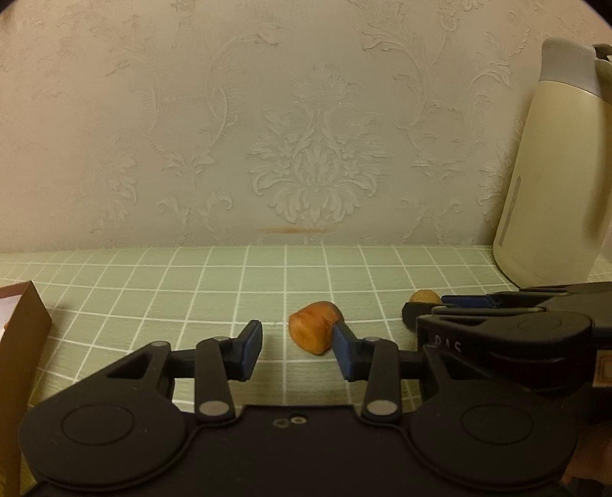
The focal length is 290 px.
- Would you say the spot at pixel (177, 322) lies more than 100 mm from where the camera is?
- yes
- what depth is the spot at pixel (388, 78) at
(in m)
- That's 0.231 m.
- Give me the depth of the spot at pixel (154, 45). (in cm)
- Roughly 19.7 cm.
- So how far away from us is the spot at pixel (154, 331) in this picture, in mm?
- That's 190 mm.
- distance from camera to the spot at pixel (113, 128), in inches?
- 9.4 in from the camera.
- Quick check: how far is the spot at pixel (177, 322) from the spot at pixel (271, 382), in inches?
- 3.5 in
